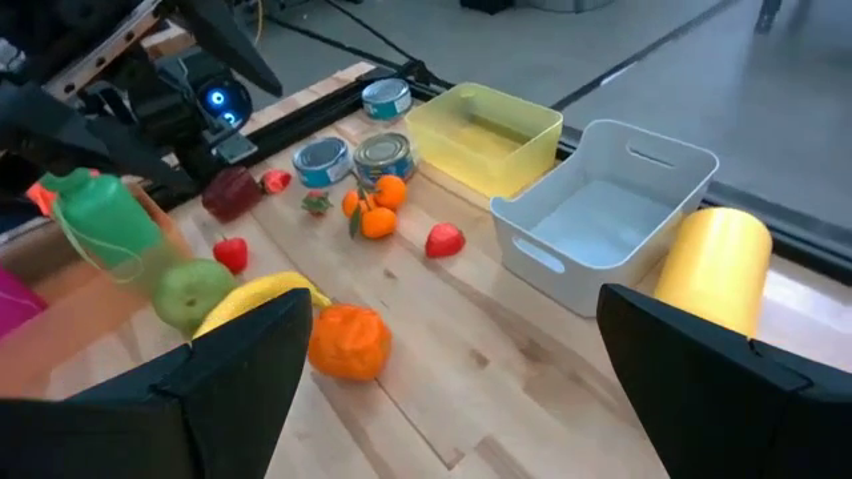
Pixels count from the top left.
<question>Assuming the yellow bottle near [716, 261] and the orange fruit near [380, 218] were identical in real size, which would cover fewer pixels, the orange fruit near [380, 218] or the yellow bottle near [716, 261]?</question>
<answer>the orange fruit</answer>
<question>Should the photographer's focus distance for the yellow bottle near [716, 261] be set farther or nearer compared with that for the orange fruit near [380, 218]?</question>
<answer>nearer</answer>
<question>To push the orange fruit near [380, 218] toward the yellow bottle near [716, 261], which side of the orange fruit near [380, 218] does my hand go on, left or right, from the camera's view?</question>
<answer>left</answer>
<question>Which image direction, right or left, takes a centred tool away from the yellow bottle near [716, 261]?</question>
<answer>left</answer>
